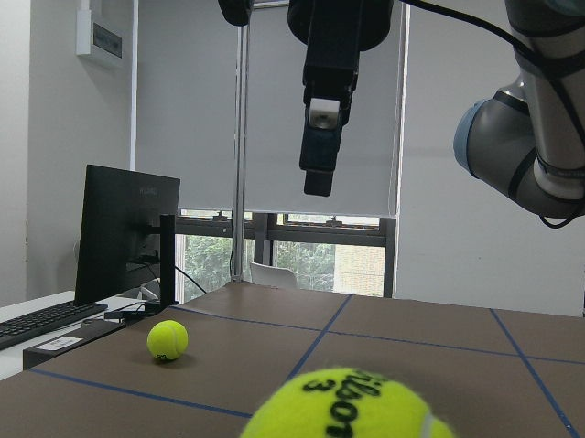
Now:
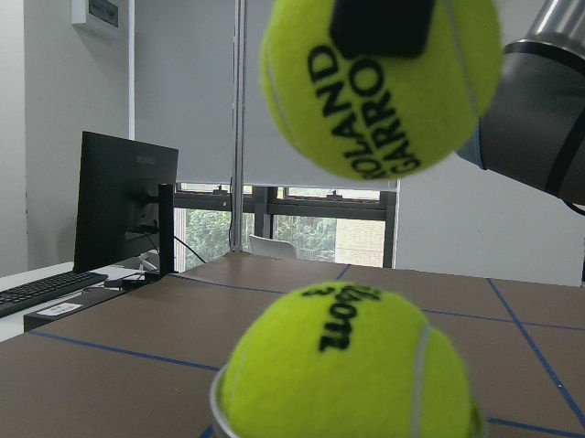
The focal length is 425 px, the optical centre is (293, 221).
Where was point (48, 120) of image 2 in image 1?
[50, 148]
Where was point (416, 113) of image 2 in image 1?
moved
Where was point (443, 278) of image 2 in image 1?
[445, 309]
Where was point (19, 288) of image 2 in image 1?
[18, 319]
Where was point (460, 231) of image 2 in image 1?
[461, 258]
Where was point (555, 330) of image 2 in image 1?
[560, 365]
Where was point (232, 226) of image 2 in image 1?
[234, 254]
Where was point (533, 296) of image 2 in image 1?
[536, 328]
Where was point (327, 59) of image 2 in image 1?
moved
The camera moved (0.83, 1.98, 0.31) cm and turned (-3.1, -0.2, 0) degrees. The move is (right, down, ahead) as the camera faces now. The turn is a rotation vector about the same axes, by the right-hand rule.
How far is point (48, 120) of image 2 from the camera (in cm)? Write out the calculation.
In image 1: (50, 148)
Lens distortion: small
Corrected for the turn = (50, 148) rotated by (3.1, 0.2, 0) degrees = (49, 124)
Disparity in y = 124 - 120 = 4 px, too small to triangulate
Estimated depth ≈ 217.2 cm
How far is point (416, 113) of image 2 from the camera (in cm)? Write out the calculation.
In image 1: it moved, so can't triangulate
Estimated depth ≈ 12.3 cm
